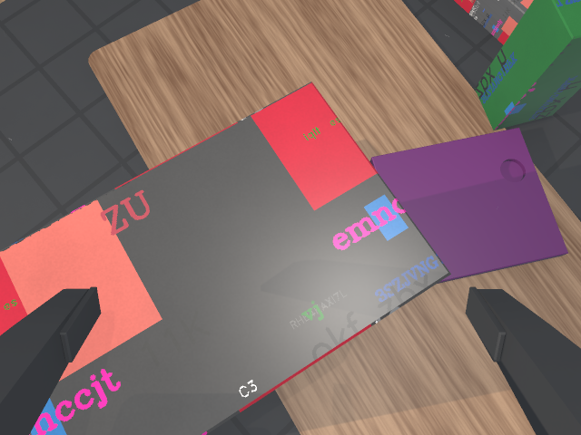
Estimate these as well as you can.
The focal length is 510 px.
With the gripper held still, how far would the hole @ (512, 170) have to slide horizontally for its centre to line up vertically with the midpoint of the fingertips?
8 inches
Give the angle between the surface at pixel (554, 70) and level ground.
90°
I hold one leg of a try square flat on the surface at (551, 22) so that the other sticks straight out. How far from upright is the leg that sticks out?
90°
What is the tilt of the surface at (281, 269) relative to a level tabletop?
0°
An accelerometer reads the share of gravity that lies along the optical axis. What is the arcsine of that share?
73°
